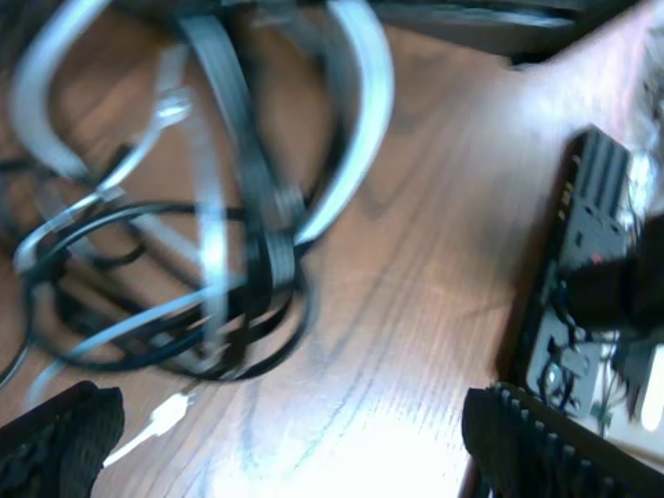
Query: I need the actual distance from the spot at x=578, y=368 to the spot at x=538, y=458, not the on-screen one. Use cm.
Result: The distance is about 38.3 centimetres.
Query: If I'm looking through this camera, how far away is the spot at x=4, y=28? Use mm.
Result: Estimated at 316 millimetres.
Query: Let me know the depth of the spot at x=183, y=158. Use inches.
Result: Its depth is about 13.6 inches.
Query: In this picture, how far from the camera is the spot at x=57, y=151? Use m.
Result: The spot at x=57, y=151 sits about 0.311 metres away.
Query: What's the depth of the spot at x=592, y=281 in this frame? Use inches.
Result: That's 15.4 inches.
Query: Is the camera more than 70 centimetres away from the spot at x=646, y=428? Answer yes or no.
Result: Yes
